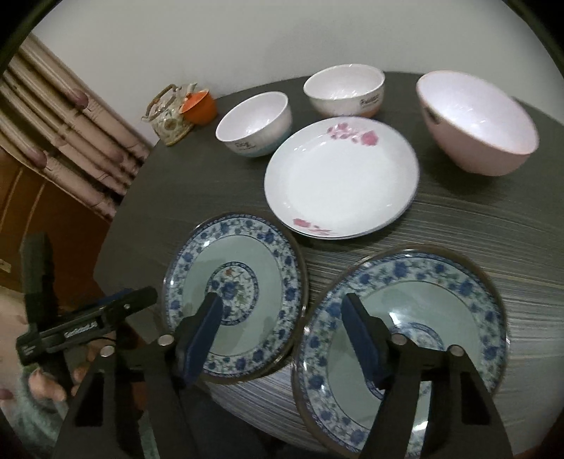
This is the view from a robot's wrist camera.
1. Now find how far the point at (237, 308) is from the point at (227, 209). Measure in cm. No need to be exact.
13
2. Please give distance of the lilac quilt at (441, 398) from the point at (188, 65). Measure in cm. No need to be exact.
lilac quilt not found
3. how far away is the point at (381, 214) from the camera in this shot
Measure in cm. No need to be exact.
18
